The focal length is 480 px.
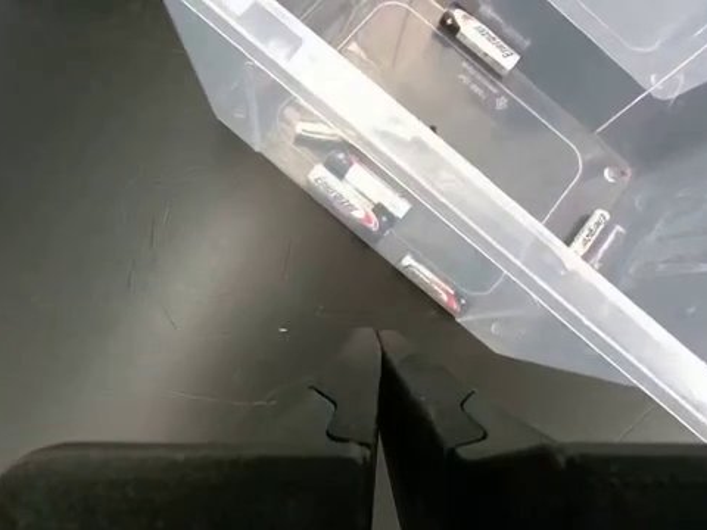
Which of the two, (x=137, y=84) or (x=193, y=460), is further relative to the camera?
(x=137, y=84)

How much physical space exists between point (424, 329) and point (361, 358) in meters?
0.18

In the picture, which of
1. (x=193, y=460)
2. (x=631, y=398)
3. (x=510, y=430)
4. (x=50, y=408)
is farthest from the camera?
(x=631, y=398)

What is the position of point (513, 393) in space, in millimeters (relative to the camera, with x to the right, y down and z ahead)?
(87, 70, 263)

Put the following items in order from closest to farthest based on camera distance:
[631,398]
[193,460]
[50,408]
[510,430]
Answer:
[193,460], [510,430], [50,408], [631,398]

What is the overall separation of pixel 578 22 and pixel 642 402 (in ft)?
0.76

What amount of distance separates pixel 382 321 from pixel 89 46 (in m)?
0.22

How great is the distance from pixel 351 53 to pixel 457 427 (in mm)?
254

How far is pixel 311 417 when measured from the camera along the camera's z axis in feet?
0.21

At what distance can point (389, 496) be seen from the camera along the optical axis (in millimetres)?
235

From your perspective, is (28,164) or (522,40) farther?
(522,40)

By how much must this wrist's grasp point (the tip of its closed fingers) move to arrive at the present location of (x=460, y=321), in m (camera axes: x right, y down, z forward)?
(0.052, 0.010, 0.147)

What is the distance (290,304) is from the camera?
0.25 m

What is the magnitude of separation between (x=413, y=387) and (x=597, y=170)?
0.26 m

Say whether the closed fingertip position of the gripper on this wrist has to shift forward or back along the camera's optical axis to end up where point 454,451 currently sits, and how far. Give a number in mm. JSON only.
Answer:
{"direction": "back", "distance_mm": 51}

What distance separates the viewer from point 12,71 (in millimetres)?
243

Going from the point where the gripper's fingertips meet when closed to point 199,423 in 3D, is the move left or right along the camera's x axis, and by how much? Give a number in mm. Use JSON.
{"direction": "left", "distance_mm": 81}

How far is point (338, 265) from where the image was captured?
0.26 m

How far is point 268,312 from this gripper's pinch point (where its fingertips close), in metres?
0.15

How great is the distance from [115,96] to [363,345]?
0.23 metres

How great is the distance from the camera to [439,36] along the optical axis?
0.933 feet

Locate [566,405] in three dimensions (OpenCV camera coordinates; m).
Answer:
(0.117, 0.078, 0.267)

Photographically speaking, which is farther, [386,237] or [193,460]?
[386,237]

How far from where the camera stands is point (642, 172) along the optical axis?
294mm

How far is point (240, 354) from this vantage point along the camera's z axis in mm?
241

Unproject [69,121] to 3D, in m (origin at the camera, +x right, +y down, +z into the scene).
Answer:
(-0.150, -0.076, 0.244)

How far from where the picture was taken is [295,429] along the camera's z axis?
6.2 centimetres
